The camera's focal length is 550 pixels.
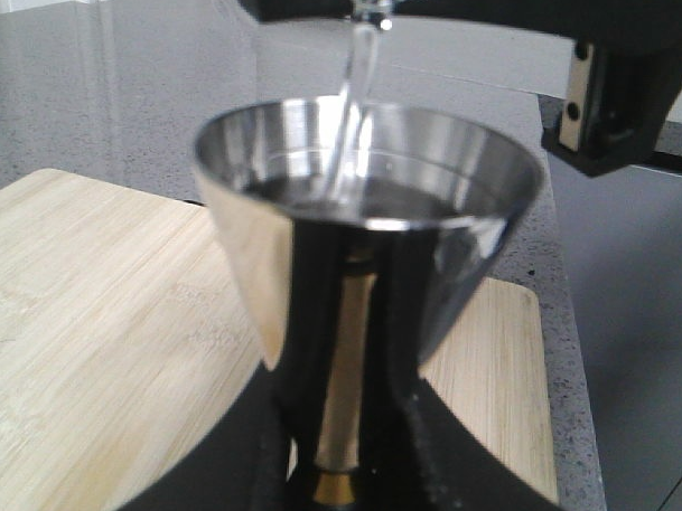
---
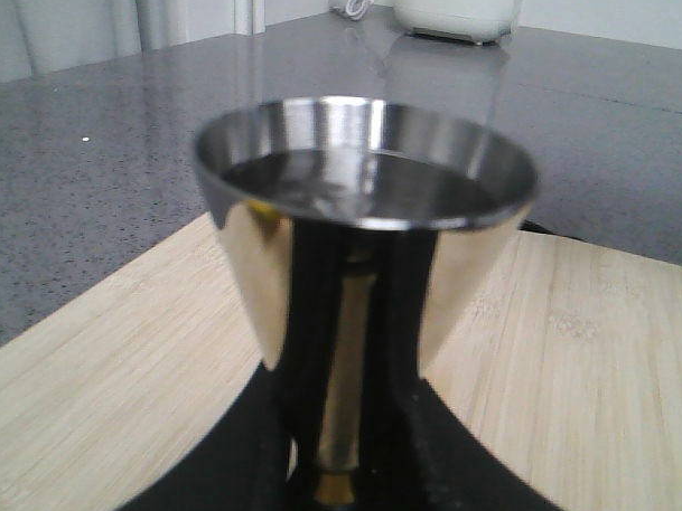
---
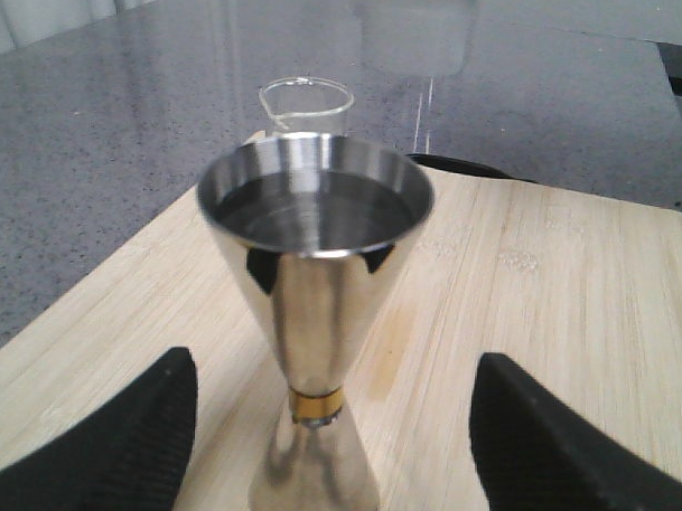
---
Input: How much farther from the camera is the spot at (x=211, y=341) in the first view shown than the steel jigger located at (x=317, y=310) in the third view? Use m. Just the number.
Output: 0.111
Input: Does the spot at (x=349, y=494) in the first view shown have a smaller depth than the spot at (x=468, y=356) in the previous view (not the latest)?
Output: yes
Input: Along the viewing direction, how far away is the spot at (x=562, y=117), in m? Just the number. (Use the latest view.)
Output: 0.476
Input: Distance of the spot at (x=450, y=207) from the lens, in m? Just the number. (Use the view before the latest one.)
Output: 0.094
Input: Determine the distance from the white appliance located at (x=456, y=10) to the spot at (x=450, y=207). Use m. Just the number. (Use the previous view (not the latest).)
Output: 0.894
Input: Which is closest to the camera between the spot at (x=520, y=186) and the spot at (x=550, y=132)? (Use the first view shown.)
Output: spot at (x=520, y=186)
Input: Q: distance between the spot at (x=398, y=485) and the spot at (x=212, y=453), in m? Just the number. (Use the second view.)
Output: 0.024
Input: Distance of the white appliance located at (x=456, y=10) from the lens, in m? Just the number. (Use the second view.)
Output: 0.882
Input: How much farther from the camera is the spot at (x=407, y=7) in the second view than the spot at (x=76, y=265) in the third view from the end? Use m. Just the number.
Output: 0.675
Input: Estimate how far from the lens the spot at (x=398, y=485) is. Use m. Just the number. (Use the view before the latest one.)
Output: 0.071
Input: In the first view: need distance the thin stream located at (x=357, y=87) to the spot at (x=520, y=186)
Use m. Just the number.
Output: 0.039
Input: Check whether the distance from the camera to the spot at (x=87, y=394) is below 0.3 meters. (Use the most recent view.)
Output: yes
